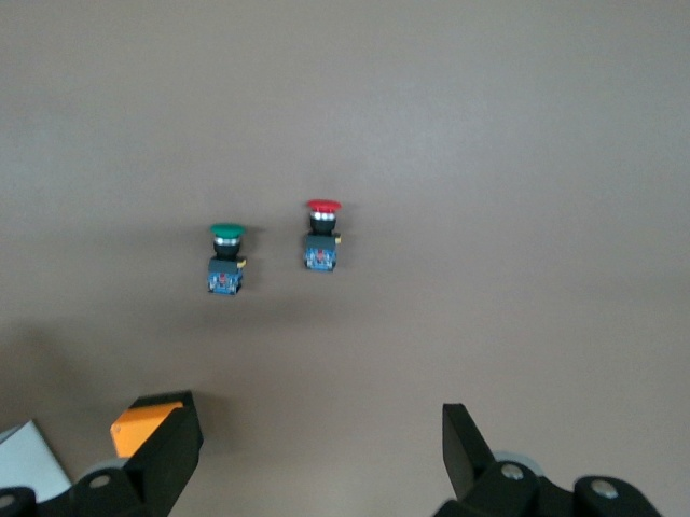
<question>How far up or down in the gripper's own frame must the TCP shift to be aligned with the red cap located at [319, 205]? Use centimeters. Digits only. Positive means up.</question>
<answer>8.5</answer>
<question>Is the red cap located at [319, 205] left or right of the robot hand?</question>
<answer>left</answer>
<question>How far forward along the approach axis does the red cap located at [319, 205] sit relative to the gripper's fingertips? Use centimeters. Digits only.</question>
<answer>31.0</answer>
